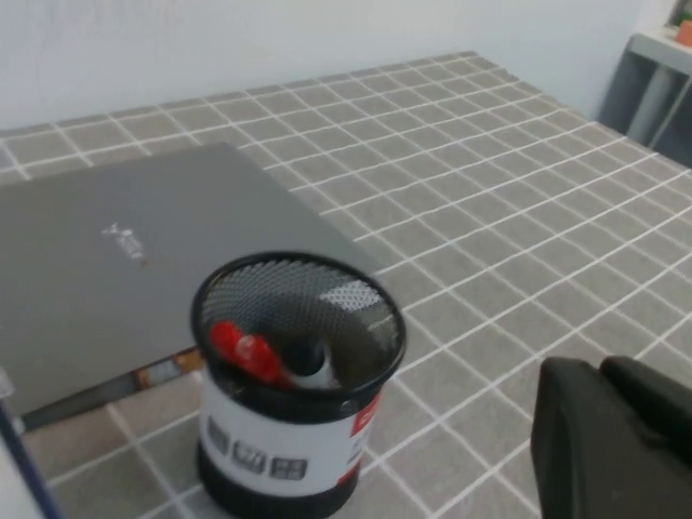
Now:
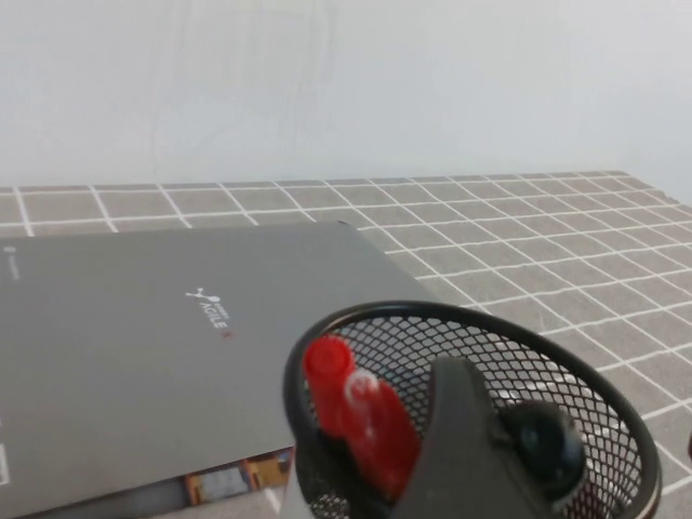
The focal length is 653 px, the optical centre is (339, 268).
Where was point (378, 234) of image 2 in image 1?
[257, 150]
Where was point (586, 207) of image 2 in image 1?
[437, 96]
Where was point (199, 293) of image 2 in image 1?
[113, 229]
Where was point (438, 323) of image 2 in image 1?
[287, 263]
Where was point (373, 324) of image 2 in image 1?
[244, 271]
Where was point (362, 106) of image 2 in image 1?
[230, 26]
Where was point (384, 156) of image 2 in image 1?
[257, 68]
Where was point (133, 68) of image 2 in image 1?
[12, 22]
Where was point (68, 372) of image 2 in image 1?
[24, 312]
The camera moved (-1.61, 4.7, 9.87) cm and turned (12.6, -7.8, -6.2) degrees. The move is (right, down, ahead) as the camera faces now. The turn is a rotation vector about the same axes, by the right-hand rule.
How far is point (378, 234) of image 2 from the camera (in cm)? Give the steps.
Match in image 1: (257, 150)
Lens distortion: small
Without the rotation = (257, 150) rotated by (-12.6, 7.8, 6.2) degrees = (352, 292)
Parallax in y = 292 - 234 = 58 px
Pixels from centre = 292 - 268 = 24 px
Depth = (focal length * move down - pixels from centre * move ahead) / parallax = (653 * 4.7 - 24 * 9.87) / 58 = (3069.1 - 236.88) / 58 = 2832.22 / 58 = 48.8 cm
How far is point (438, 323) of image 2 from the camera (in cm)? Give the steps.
Match in image 1: (287, 263)
Lens distortion: small
Without the rotation = (287, 263) rotated by (-12.6, 7.8, 6.2) degrees = (369, 408)
Parallax in y = 408 - 323 = 85 px
Pixels from centre = 408 - 268 = 140 px
Depth = (focal length * move down - pixels from centre * move ahead) / parallax = (653 * 4.7 - 140 * 9.87) / 85 = (3069.1 - 1381.8) / 85 = 1687.3 / 85 = 19.9 cm
